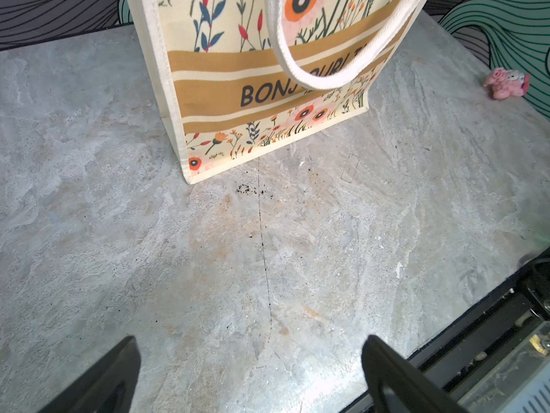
does the gripper's pointing line pass within 5 centimeters of the bag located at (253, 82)
Options: No | Yes
No
How far back from the lens is the bag?
Options: 10 centimeters | 16 centimeters | 26 centimeters
26 centimeters
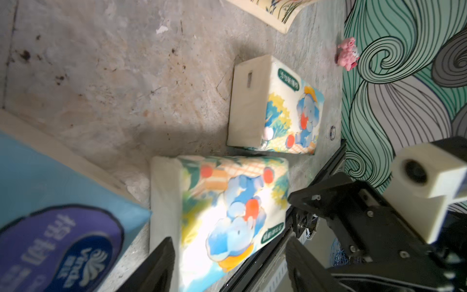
How far back from the lens is the elephant-print tissue pack located at (276, 104)?
Options: 28 centimeters | 9 centimeters | 5 centimeters | 16 centimeters
16 centimeters
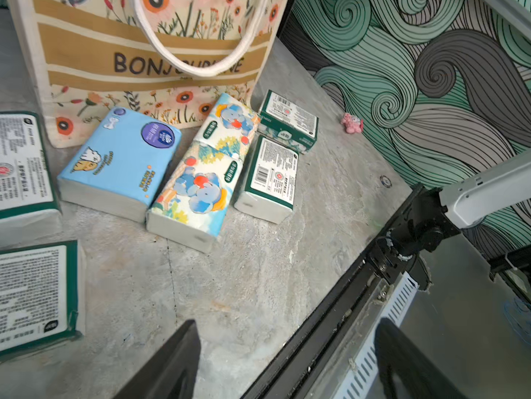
How far back from the lens is the light blue pack?
Options: 32 centimeters | 63 centimeters
32 centimeters
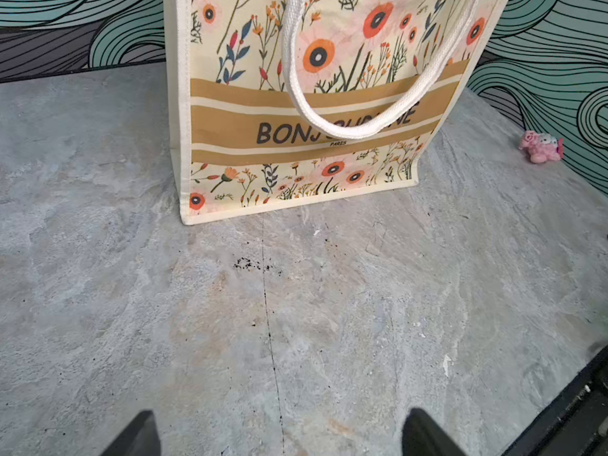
How far back from the lens is the bag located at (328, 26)?
Options: 29 centimeters | 90 centimeters | 51 centimeters | 16 centimeters
29 centimeters
